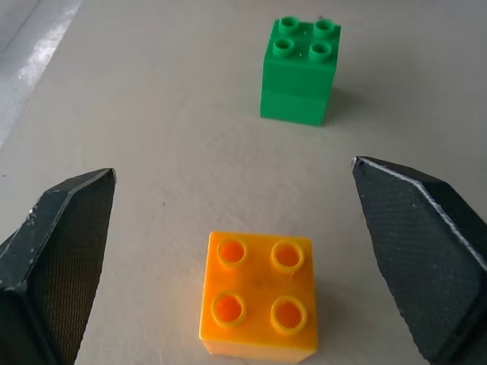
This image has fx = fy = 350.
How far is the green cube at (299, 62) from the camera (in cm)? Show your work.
Physical size ~ 4.5 cm
Edges: (292, 121), (305, 23)
Size in pixels = sqrt((305 - 292)**2 + (121 - 23)**2) = 99 px
Distance from the camera = focal length * physical size / size in pixels = 350 * 4.5 / 99 = 15.9 cm
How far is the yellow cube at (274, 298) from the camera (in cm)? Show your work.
Physical size ~ 3.2 cm
Edges: (203, 293), (315, 301)
Size in pixels = sqrt((315 - 203)**2 + (301 - 293)**2) = 112 px
Distance from the camera = focal length * physical size / size in pixels = 350 * 3.2 / 112 = 10.0 cm
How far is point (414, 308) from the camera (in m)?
0.073
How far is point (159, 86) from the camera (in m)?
0.193
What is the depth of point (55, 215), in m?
0.068
